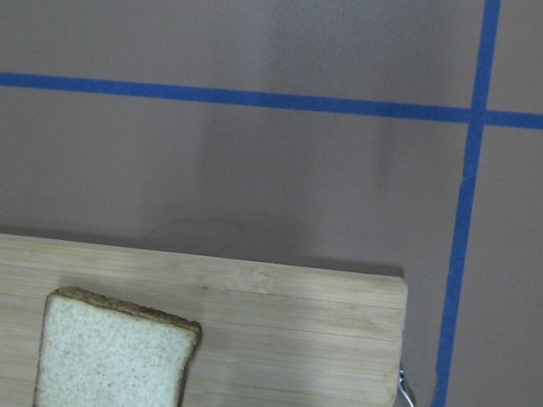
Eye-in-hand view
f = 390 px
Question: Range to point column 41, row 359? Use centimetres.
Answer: Roughly 27.2 centimetres from the viewpoint.

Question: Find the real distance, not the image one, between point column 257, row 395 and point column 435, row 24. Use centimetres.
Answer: Around 28.2 centimetres.

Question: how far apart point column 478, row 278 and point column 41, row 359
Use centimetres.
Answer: Around 30.9 centimetres, point to point.

